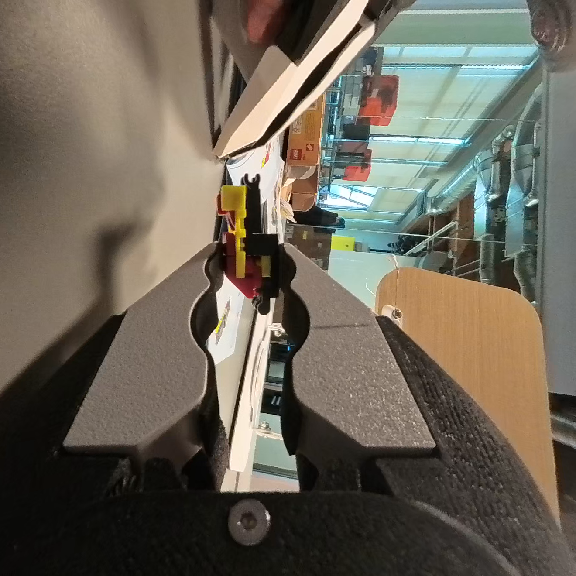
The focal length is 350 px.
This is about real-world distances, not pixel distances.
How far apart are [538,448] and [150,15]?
1.887 ft

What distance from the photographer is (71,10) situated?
0.251 feet

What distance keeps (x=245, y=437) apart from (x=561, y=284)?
3.054 meters

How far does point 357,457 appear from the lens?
66mm

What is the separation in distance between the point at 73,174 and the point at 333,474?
0.090 meters

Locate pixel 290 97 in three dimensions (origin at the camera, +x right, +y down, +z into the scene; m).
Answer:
(0.000, -0.094, 0.172)

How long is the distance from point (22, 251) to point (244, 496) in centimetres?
6.9

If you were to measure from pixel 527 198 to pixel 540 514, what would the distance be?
4112 mm

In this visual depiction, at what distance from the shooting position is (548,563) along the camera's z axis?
0.055m

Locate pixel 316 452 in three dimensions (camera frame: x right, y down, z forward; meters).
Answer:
(0.005, 0.033, 0.073)

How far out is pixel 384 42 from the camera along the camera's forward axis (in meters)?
3.206

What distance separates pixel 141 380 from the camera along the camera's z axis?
74 millimetres

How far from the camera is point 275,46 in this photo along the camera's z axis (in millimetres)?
149

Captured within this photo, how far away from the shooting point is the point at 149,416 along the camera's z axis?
2.65 inches

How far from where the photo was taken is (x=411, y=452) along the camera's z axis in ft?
0.219

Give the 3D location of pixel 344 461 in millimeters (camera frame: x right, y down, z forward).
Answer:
(10, 31, 66)

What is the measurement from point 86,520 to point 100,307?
69mm

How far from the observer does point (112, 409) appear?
0.067 metres
